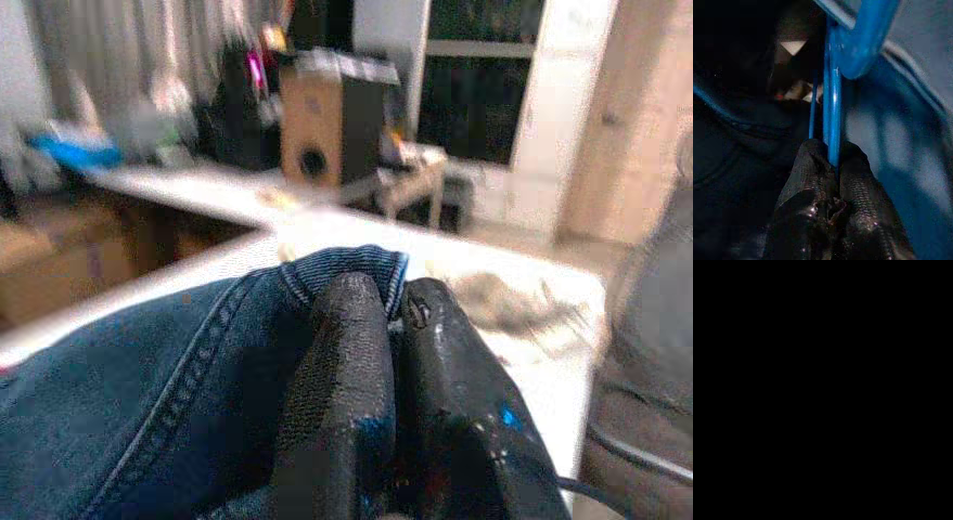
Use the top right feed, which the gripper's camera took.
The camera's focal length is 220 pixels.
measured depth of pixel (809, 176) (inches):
2.6
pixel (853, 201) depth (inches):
2.5
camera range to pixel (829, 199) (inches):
2.5
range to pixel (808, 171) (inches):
2.7
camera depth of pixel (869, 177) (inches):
2.8
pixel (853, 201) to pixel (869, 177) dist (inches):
0.4
